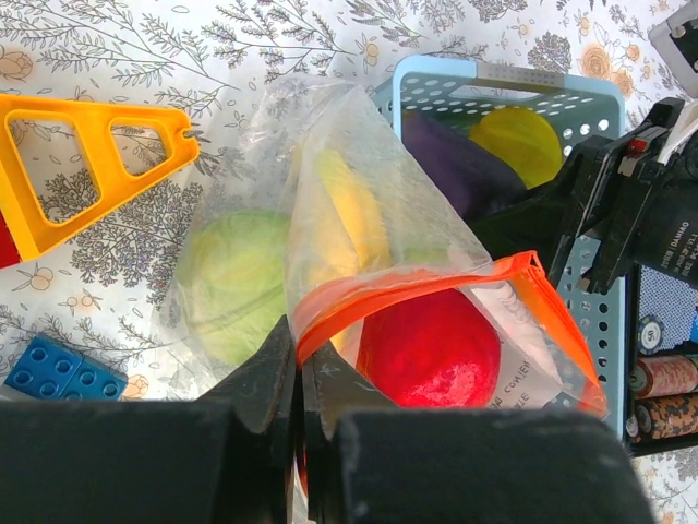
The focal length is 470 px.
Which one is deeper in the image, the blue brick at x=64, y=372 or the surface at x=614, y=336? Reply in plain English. Farther: the surface at x=614, y=336
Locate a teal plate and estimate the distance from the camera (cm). I can't tell, because I don't see any teal plate.
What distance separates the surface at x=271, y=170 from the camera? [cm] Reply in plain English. 33.9 centimetres.
